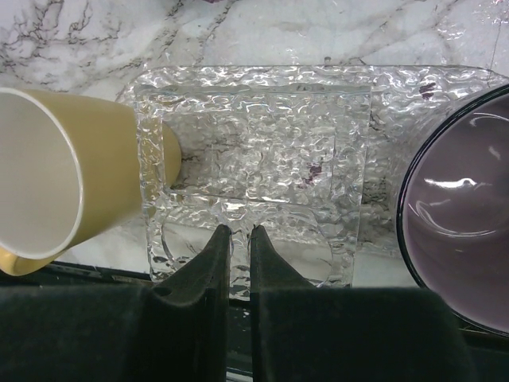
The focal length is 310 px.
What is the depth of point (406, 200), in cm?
10.9
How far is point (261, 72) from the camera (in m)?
0.203
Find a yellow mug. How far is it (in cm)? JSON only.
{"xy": [52, 211], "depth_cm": 18.2}
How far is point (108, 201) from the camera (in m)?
0.149
